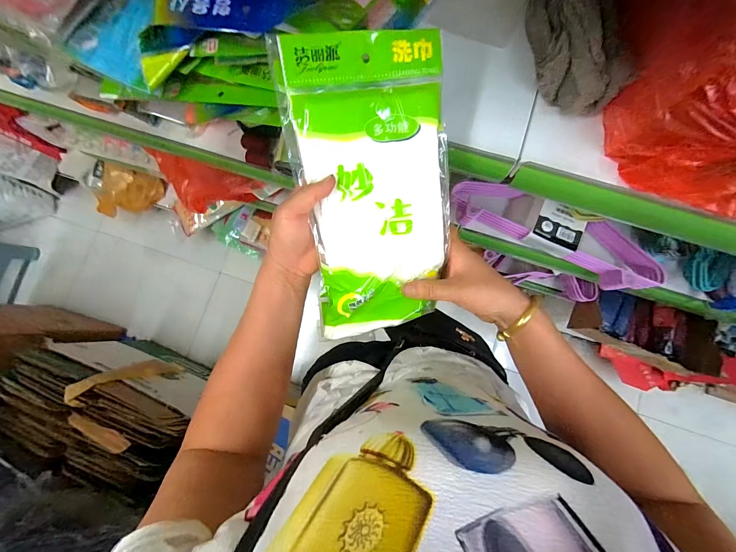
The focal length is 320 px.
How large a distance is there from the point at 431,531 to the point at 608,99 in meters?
0.469

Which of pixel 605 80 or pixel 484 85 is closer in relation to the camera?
pixel 605 80

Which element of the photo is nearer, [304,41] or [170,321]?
[304,41]

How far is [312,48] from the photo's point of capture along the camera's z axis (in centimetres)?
28.3

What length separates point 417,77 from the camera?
12.10 inches

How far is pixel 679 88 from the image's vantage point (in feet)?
0.983

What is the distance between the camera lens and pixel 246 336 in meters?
0.327

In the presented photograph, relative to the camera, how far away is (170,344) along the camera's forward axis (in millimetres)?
1446

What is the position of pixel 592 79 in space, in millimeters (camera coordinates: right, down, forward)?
(255, -222, 364)

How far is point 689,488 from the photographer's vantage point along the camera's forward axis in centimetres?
26.6

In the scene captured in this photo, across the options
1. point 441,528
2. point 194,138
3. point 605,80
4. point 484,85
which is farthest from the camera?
point 194,138

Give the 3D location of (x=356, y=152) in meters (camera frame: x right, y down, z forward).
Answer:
(-0.011, -0.121, 0.315)

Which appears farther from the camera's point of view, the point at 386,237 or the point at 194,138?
the point at 194,138

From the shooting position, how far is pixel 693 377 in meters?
1.180

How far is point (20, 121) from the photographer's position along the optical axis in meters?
1.168

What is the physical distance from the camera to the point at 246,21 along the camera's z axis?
319mm

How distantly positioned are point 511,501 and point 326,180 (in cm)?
28.1

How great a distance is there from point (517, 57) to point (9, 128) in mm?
1688

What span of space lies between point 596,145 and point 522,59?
0.148m

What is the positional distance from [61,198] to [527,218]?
1916 millimetres

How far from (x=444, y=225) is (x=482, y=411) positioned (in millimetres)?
185

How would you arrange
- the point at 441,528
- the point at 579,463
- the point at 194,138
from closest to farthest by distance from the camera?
the point at 441,528, the point at 579,463, the point at 194,138

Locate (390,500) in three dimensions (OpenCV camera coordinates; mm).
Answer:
(12, 113, 162)
